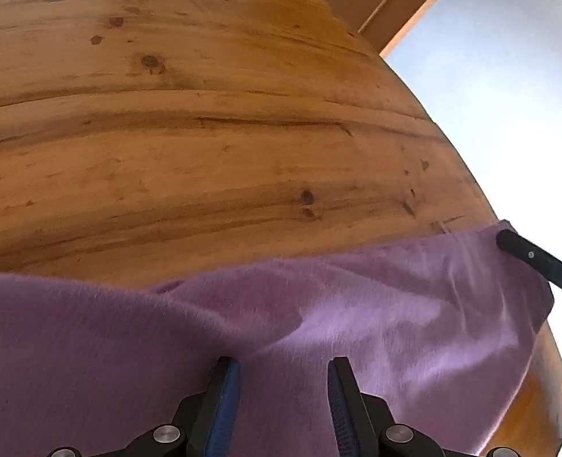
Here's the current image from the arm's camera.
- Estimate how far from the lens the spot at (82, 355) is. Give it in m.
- 0.101 m
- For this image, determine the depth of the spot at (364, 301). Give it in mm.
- 168 mm
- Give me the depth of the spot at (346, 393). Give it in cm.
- 9.2 cm
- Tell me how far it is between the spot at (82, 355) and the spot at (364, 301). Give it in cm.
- 12.9 cm
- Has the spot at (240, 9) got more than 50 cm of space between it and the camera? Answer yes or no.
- No
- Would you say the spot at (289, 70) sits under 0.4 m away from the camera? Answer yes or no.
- Yes
